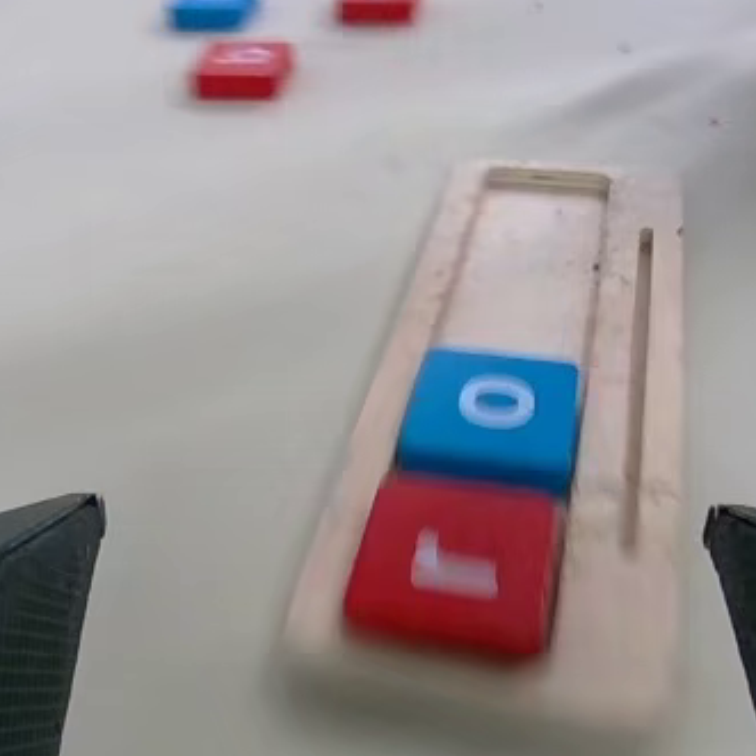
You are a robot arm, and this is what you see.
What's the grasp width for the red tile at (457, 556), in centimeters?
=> roughly 2.8 centimeters
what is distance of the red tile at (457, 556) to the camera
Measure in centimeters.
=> Depth: 13.1 centimeters.
